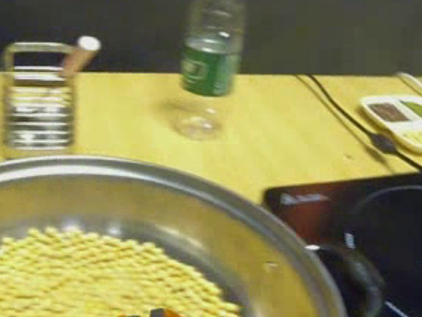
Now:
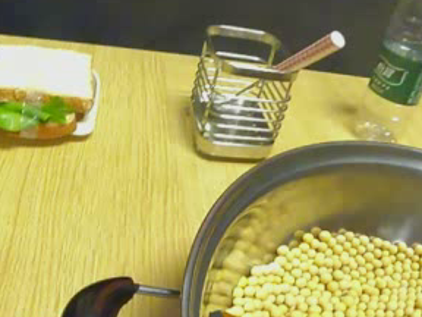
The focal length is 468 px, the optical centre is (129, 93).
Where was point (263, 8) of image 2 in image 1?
[97, 18]
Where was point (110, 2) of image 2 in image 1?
out of view
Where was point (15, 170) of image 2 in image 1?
out of view
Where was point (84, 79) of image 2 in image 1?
out of view
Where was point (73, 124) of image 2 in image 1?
out of view
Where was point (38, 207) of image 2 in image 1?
out of view
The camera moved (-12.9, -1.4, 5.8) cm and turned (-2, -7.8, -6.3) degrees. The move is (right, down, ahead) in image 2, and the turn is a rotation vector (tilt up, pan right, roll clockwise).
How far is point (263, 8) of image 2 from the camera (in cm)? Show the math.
In image 1: (97, 18)
Lens distortion: too large to triangulate
Depth by eye: about 69.8 cm
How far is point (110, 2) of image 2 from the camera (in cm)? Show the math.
In image 1: out of view, so can't triangulate
Depth by eye: about 69.7 cm
